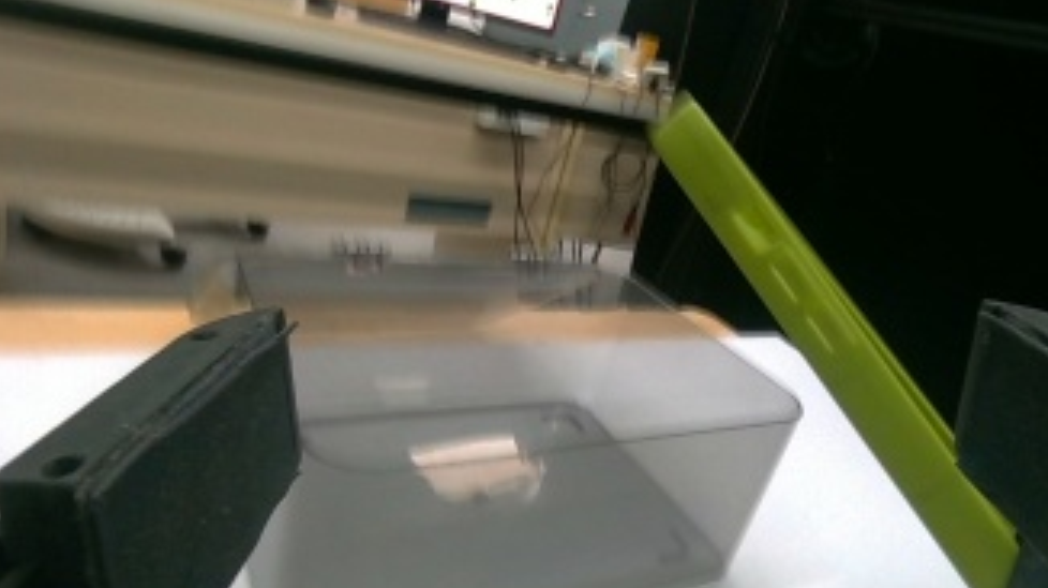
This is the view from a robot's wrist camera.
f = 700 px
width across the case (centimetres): 1.4
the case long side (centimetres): 12.6
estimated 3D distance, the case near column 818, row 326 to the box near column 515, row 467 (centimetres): 12.2
